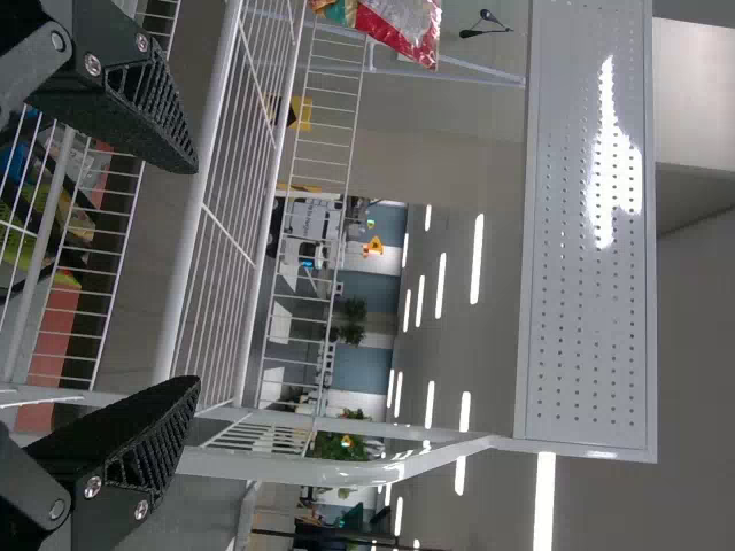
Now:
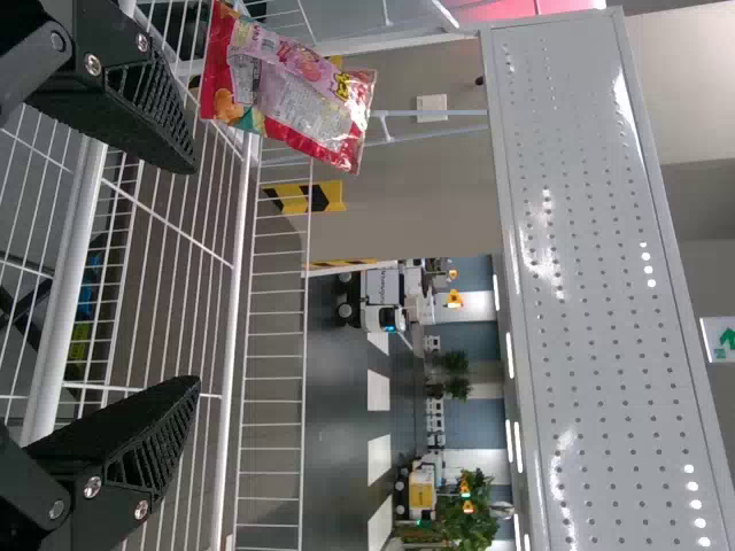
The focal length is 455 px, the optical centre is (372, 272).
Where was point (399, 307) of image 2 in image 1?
[320, 244]
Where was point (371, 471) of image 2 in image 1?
[261, 399]
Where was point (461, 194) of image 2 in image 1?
[425, 141]
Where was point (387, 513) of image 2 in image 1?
[269, 439]
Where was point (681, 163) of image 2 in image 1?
hidden
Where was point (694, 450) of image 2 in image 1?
[637, 360]
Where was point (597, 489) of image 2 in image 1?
[567, 381]
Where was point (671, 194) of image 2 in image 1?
hidden
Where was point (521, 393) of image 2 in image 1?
[523, 301]
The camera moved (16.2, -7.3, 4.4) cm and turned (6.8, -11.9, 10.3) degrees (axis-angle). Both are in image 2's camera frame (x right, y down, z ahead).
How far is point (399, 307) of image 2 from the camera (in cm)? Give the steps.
Same point in image 1: (320, 244)
Lens distortion: small
With the camera's turn undone = (320, 244) rotated by (-6.8, 11.9, -10.3) degrees = (415, 299)
Parallax in x = 415 − 399 = 16 px
Pixels from centre = 415 − 372 = 43 px
Depth = (focal length × move right − pixels from centre × move ahead) / parallax = (455 × 16.2 − 43 × 4.4) / 16 = (7371 − 189.2) / 16 = 7181.8 / 16 = 448.9 cm
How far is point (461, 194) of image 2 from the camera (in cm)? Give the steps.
Same point in image 1: (425, 141)
Lens distortion: small
With the camera's turn undone = (425, 141) rotated by (-6.8, 11.9, -10.3) degrees = (501, 178)
Parallax in x = 501 − 461 = 40 px
Pixels from centre = 501 − 372 = 129 px
Depth = (focal length × move right − pixels from centre × move ahead) / parallax = (455 × 16.2 − 129 × 4.4) / 40 = (7371 − 567.6) / 40 = 6803.4 / 40 = 170.1 cm
